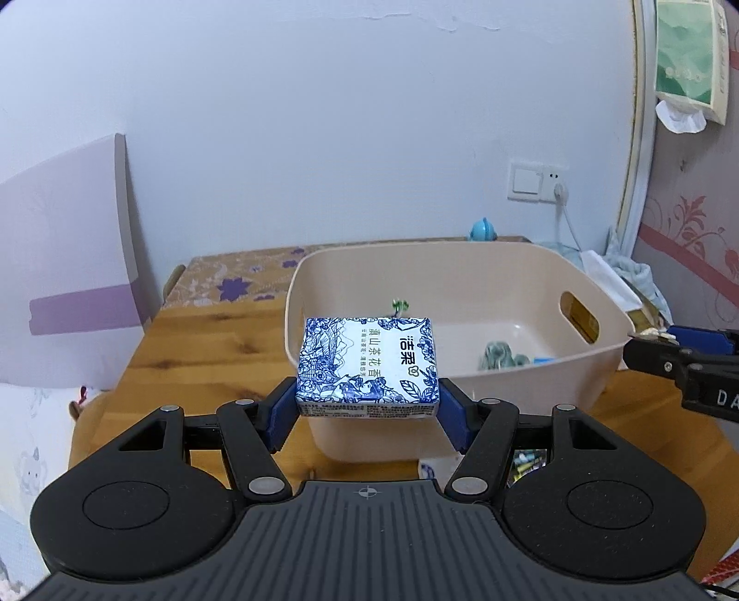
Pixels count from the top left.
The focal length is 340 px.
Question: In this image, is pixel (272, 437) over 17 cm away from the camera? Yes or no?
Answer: No

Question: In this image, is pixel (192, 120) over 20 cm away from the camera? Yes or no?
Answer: Yes

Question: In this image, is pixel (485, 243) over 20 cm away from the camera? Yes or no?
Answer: Yes

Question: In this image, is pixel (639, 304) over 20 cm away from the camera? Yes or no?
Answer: Yes

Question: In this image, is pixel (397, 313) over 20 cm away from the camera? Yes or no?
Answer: Yes

